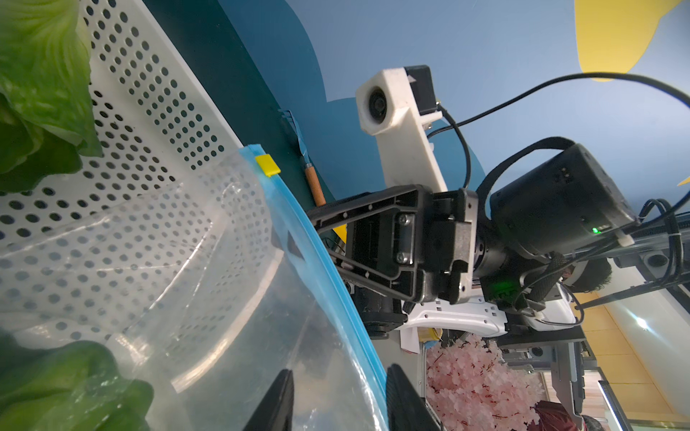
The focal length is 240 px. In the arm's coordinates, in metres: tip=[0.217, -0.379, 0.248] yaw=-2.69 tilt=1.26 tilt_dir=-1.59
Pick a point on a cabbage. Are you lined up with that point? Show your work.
Cabbage: pixel (63, 69)
Where the gripper would land, going straight down: (124, 381)
Offset right in the picture ≈ -0.124 m
Offset up in the picture ≈ 0.160 m
Picture right, in the arm's axes = (cos(yaw), sin(yaw)) = (cos(-2.69), sin(-2.69)) = (-0.900, -0.436)
Picture up, in the arm's axes = (-sin(yaw), cos(yaw)) = (0.436, -0.900)
Move = offset right · picture right + offset up · picture up = -0.124 · (-0.900, -0.436) + 0.160 · (0.436, -0.900) = (0.181, -0.090) m
Goal = tip + move = (0.217, -0.379) + (0.181, -0.090) = (0.398, -0.469) m
Length of the move = √(0.181² + (-0.090)²) = 0.202 m
Lined up (within 0.02 m)? 0.202 ≥ 0.02, so no
